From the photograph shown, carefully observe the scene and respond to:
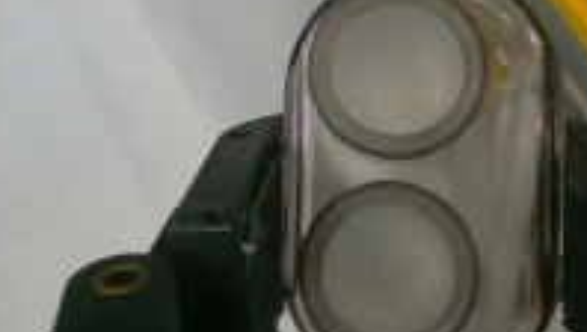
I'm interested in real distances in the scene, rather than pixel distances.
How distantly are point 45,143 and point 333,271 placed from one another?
0.298 metres

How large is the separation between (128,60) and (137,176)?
0.065m

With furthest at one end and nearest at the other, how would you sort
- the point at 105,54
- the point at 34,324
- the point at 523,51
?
1. the point at 105,54
2. the point at 34,324
3. the point at 523,51

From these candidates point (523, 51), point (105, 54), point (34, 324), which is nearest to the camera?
point (523, 51)

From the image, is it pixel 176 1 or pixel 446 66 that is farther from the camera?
pixel 176 1

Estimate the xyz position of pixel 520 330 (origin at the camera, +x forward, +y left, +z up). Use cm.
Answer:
(8.2, -2.9, -2.1)

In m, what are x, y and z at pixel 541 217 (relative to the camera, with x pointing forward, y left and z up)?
(0.080, -0.032, -0.007)

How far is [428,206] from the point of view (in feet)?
0.258

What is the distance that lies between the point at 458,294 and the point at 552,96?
0.091 ft

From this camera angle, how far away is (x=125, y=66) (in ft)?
1.160

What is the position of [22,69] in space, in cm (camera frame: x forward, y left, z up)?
(35.7, 14.4, 5.2)

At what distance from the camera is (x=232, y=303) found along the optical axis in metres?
0.075

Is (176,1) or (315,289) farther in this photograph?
(176,1)

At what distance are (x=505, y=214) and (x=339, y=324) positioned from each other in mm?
25

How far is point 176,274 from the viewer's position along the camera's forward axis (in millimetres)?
74

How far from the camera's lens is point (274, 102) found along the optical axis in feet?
1.127

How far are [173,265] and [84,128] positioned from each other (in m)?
0.290

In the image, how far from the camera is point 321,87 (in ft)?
0.267

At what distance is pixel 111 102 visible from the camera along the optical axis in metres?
0.349

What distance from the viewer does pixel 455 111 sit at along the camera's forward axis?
7.8 centimetres

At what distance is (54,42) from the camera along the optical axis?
359 millimetres

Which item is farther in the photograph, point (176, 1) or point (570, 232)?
point (176, 1)
